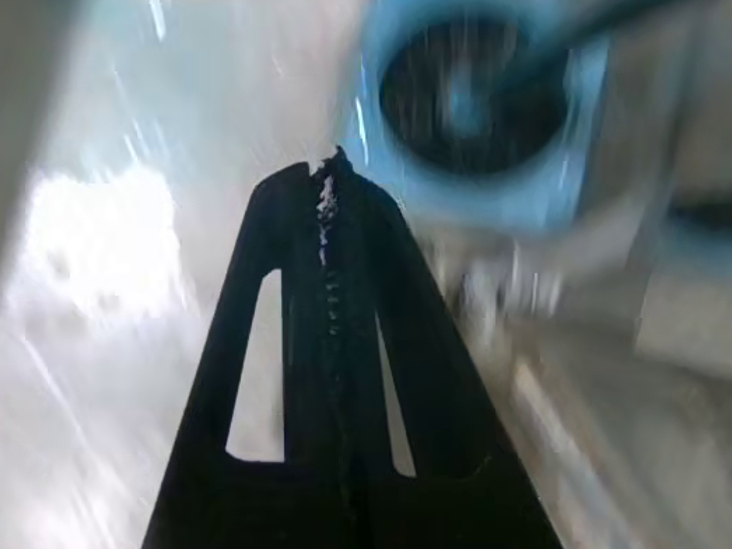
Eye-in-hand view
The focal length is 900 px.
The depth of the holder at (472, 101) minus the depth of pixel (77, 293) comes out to -12.6 centimeters.
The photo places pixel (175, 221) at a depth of 51.2 centimeters.
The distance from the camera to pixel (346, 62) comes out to 52.4 centimeters.
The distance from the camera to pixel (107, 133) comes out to 50.7 centimeters.
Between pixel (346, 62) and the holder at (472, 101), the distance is 16.5 centimeters.
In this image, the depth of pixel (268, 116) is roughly 51.9 centimeters.
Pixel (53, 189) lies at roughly 50.3 centimeters from the camera.
